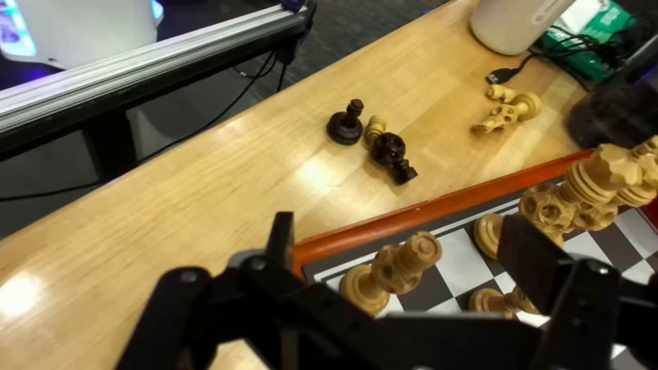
Prompt: What's the distance to pixel x=446, y=188 from the camera position, in mm? Tell me briefly.
Response: Approximately 324 mm.

Prompt: In terms of distance to the camera, which is greater: pixel x=467, y=118 or pixel x=617, y=155? Tell me briefly.
Response: Pixel x=467, y=118, I'd say.

Prompt: Depth reading at pixel x=75, y=65, in mm? Tell me briefly.
Response: 390 mm or so.

Prompt: In this picture, how far from the camera is pixel x=496, y=210, in mm? Tell me briefly.
Response: Roughly 298 mm.

